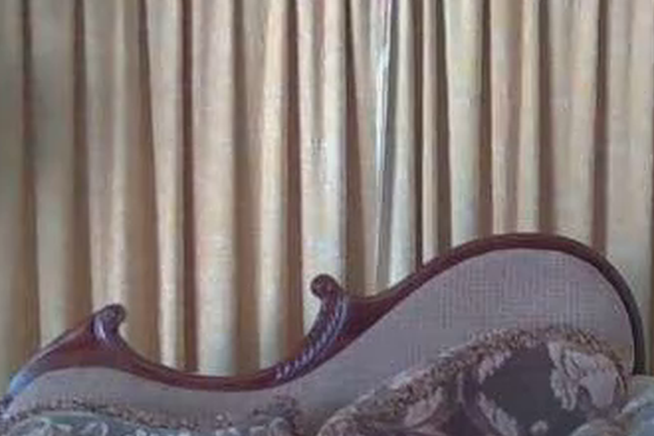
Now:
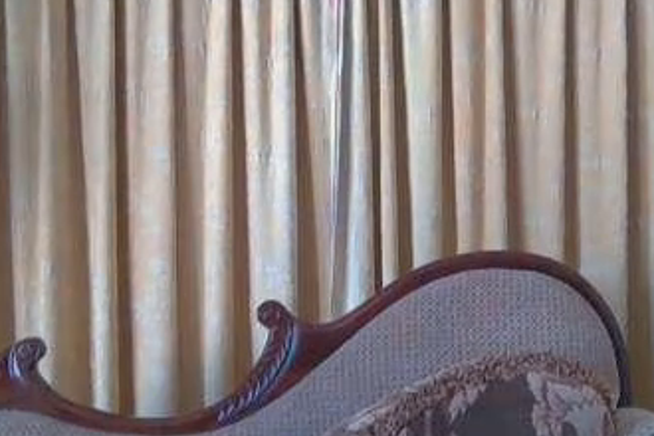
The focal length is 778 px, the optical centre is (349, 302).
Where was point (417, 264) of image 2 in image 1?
[454, 243]
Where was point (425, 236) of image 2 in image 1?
[462, 216]
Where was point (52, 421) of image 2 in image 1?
[132, 377]
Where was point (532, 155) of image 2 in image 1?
[564, 142]
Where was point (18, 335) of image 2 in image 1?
[97, 301]
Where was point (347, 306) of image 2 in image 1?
[391, 279]
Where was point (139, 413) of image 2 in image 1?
[203, 371]
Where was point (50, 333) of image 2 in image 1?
[125, 300]
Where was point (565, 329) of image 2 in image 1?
[586, 304]
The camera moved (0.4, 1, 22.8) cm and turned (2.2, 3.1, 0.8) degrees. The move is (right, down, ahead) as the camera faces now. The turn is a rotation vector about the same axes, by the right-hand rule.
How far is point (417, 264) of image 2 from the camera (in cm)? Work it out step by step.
Same point in image 1: (454, 243)
Lens distortion: small
With the camera's turn undone = (454, 243) rotated by (-2.2, -3.1, -0.8) degrees = (411, 272)
Shift in y = 272 − 264 = 8 px, too small to triangulate
Depth ≈ 230.6 cm
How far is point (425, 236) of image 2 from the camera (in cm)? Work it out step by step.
Same point in image 1: (462, 216)
Lens distortion: small
With the camera's turn undone = (462, 216) rotated by (-2.2, -3.1, -0.8) degrees = (418, 245)
Shift in y = 245 − 236 = 9 px, too small to triangulate
Depth ≈ 233.0 cm
